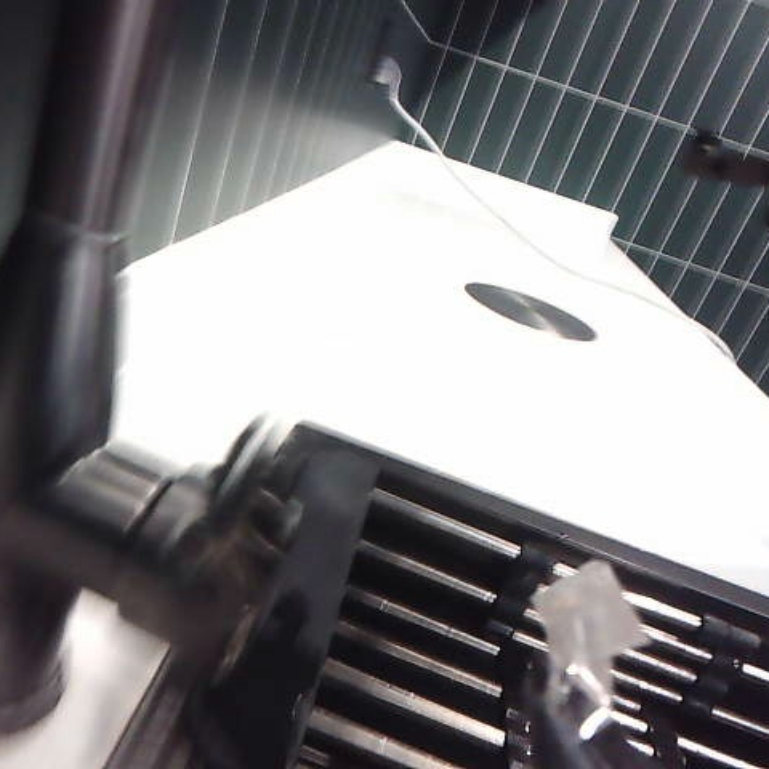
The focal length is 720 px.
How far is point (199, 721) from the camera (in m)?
0.224
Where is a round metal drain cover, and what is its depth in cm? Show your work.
Location: (515, 305)
Edge pixels: (465, 287), (595, 335)
Size in the image = √((595 - 465)² + (335 - 287)²) = 139 px
Physical size ≈ 16.5 cm
Depth = focal length × physical size / size in the image = 720 × 16.5 / 139 = 85.5 cm
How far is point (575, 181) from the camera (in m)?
1.816
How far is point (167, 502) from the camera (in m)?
0.173
